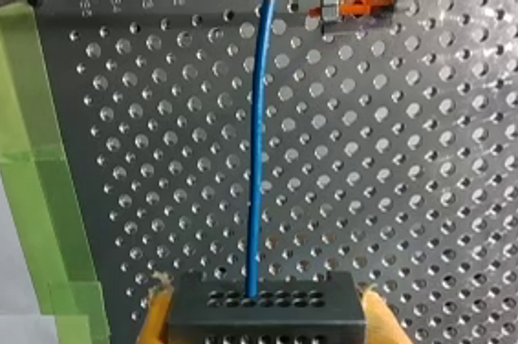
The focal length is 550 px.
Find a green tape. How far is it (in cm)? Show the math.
Pixel: (32, 183)
Edges: (14, 223), (78, 205)
Size in pixels = √((78 - 14)² + (223 - 205)²) = 66 px
Actual size ≈ 5.1 cm
Distance from the camera = focal length · actual size / size in pixels = 550 · 5.1 / 66 = 42.5 cm
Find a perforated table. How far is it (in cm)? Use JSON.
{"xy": [507, 227], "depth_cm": 37.1}
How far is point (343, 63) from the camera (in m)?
0.34
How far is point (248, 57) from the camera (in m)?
0.35
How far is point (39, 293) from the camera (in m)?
0.42
